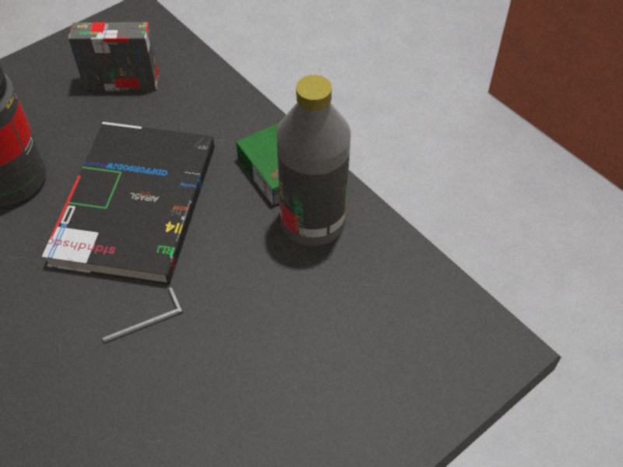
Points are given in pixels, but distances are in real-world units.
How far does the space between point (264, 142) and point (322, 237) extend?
12.8 cm

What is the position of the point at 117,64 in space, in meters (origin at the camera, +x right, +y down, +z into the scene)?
(-0.217, -0.188, 0.880)

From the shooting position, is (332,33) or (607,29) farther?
(332,33)

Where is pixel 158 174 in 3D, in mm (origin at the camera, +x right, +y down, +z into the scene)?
(-158, -61, 814)

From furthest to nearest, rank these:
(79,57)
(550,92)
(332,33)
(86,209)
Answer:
(332,33), (550,92), (79,57), (86,209)

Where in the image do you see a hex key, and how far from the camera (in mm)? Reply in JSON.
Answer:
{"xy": [150, 321], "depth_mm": 728}

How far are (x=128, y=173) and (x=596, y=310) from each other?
1070 mm

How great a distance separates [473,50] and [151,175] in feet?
4.510

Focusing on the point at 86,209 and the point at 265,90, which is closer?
the point at 86,209

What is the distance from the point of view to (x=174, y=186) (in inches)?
31.70

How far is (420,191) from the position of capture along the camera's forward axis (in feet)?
5.660

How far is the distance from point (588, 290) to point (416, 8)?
924 millimetres

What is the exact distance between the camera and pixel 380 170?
175.9 centimetres

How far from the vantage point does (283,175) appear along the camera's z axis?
0.719m

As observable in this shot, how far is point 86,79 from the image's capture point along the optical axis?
89.6cm

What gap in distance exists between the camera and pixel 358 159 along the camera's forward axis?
70.01 inches

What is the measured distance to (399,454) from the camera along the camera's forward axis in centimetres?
65.8

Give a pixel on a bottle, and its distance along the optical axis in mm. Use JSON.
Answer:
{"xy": [313, 165], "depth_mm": 685}

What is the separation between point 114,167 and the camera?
2.689ft
